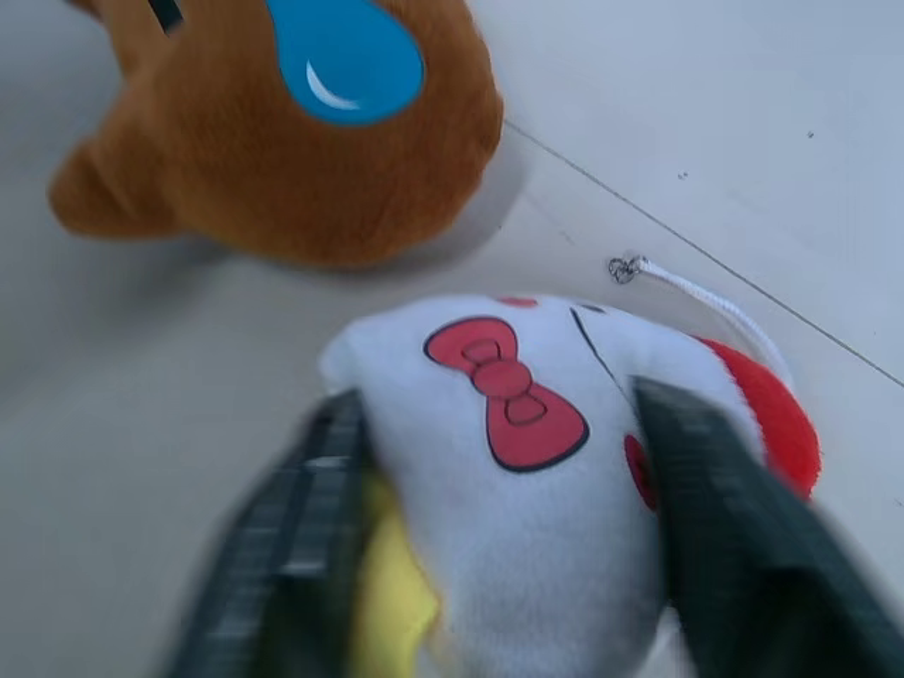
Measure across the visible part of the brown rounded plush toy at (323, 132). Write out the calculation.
Physical span ≈ 8.6 cm
Endpoints: (96, 132), (499, 132)
Span in pixels = 499 - 96 = 403 px
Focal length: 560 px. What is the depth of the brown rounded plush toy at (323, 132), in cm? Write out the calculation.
Depth = focal length × physical span / span in pixels = 560 × 8.6 / 403 = 12.0 cm
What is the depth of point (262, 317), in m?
0.126
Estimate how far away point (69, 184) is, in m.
0.115
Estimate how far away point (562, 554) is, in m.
0.073
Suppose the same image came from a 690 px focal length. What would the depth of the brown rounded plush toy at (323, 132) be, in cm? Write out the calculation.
Depth = focal length × physical span / span in pixels = 690 × 8.6 / 403 = 14.7 cm
